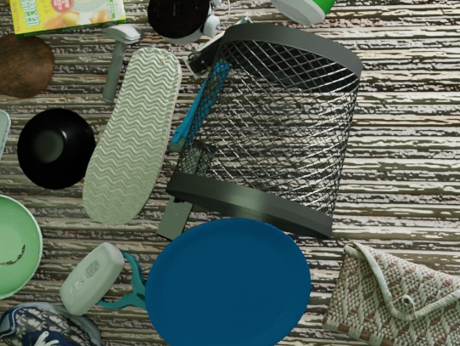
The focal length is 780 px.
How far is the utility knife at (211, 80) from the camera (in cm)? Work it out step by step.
Edges: (250, 17), (173, 152)
Physical size across the view ≈ 22.3 cm
Apparent size = √((250 - 173)² + (152 - 17)²) = 155 px
Distance from the camera = focal length · physical size / apparent size = 780 · 22.3 / 155 = 112.2 cm
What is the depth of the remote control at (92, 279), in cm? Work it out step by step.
Edges: (120, 250), (64, 307)
Physical size across the view ≈ 11.4 cm
Apparent size = √((120 - 64)² + (307 - 250)²) = 80 px
Distance from the camera = focal length · physical size / apparent size = 780 · 11.4 / 80 = 111.2 cm
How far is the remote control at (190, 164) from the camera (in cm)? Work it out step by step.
Edges: (202, 141), (168, 240)
Physical size across the view ≈ 15.1 cm
Apparent size = √((202 - 168)² + (240 - 141)²) = 105 px
Distance from the camera = focal length · physical size / apparent size = 780 · 15.1 / 105 = 112.2 cm
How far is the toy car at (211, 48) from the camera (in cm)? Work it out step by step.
Edges: (190, 69), (250, 17)
Physical size across the view ≈ 11.5 cm
Apparent size = √((250 - 190)² + (69 - 17)²) = 79 px
Distance from the camera = focal length · physical size / apparent size = 780 · 11.5 / 79 = 113.5 cm
